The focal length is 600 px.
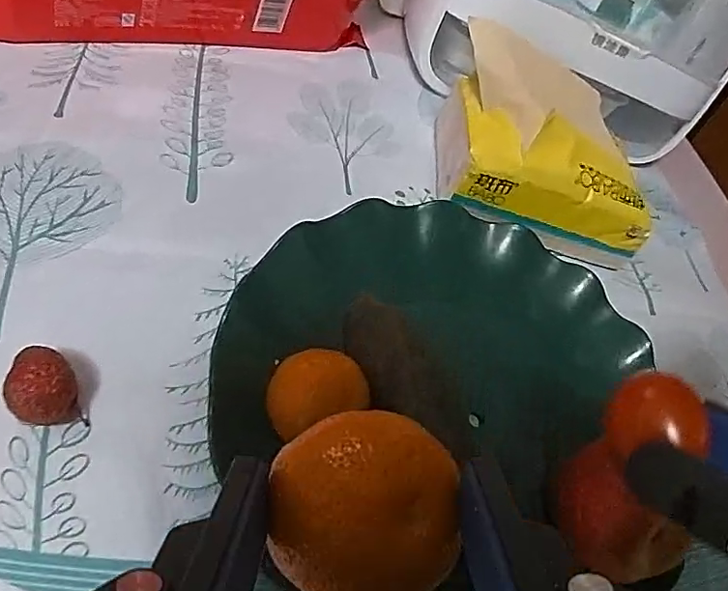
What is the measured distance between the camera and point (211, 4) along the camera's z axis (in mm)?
359

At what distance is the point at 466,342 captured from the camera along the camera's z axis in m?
0.294

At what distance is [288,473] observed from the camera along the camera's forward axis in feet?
0.374

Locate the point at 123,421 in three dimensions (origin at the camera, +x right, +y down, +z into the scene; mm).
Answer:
(-96, 50, 221)

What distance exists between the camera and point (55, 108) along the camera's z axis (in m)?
0.311

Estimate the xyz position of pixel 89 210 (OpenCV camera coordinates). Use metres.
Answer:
(-0.138, -0.045, 0.277)

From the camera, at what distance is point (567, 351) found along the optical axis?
0.311 metres

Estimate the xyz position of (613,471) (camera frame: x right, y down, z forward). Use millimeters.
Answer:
(99, 69, 214)

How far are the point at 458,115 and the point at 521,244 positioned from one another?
0.097 metres

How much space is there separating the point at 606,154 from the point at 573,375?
0.151 metres

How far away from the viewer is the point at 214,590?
77mm

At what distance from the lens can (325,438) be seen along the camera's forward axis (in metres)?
0.117

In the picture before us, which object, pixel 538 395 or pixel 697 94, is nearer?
pixel 538 395

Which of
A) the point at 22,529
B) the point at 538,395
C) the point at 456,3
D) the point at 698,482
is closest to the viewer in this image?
the point at 698,482

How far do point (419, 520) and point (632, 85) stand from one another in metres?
0.398

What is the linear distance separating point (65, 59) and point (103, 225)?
0.160m

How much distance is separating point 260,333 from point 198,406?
0.040m

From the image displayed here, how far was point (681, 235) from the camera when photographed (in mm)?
449

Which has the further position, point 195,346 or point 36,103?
point 36,103

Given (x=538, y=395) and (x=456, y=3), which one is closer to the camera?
(x=538, y=395)

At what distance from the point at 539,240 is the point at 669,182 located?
0.237 metres

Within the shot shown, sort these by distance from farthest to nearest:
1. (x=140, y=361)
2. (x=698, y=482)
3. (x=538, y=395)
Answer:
(x=538, y=395)
(x=140, y=361)
(x=698, y=482)

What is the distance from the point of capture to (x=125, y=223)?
27.9 cm
